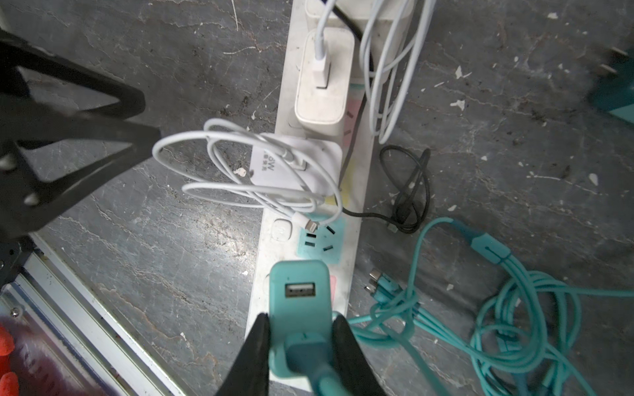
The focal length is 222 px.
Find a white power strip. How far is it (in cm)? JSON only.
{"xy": [270, 255], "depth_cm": 17.9}
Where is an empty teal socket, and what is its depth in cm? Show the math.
Pixel: (321, 239)
Endpoints: (299, 235), (342, 242)
Size in pixels = √((342 − 299)² + (242 − 235)²) = 44 px
Real size ≈ 3.4 cm
Depth = focal length × real size / size in pixels = 222 × 3.4 / 44 = 17.2 cm
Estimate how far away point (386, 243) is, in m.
0.194
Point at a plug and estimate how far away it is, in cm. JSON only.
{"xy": [298, 298], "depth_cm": 9.0}
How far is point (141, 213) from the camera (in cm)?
23.1
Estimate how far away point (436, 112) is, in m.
0.187
